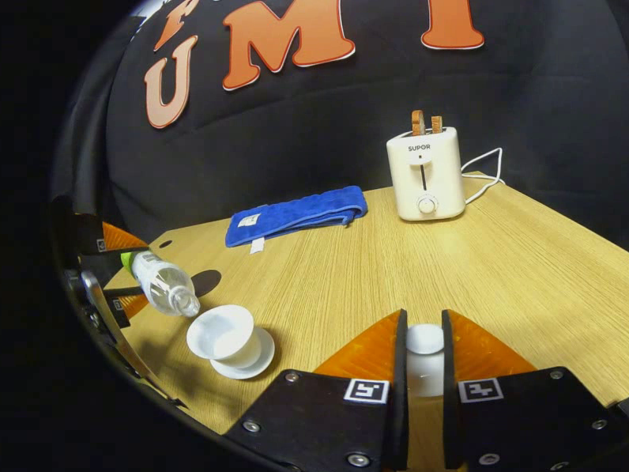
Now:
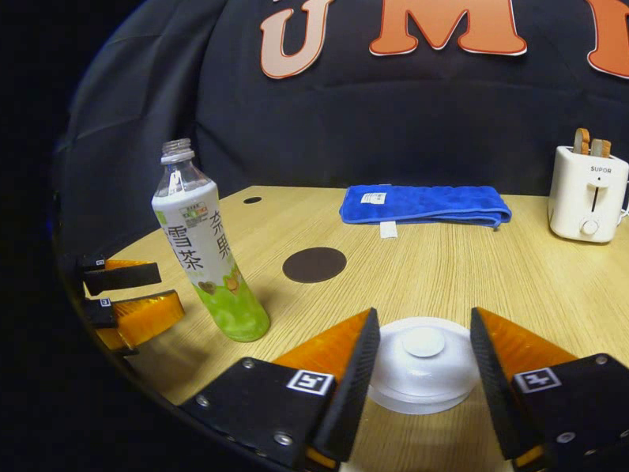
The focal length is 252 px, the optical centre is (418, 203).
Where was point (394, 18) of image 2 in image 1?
[239, 51]
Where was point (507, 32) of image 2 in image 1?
[336, 37]
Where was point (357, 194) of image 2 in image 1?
[238, 219]
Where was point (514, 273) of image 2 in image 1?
[345, 264]
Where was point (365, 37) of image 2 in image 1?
[219, 75]
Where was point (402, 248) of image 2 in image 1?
[263, 259]
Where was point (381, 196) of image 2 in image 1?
[255, 217]
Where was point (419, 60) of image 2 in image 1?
[265, 85]
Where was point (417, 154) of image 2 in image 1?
[280, 171]
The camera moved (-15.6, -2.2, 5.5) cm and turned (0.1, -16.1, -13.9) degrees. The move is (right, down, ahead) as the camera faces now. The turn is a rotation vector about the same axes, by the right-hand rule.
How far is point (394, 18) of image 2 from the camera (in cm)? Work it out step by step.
Match in image 1: (239, 51)
Lens distortion: too large to triangulate
Depth ≈ 45.2 cm
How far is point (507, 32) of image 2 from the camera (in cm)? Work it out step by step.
Match in image 1: (336, 37)
Lens distortion: too large to triangulate
Depth ≈ 43.0 cm
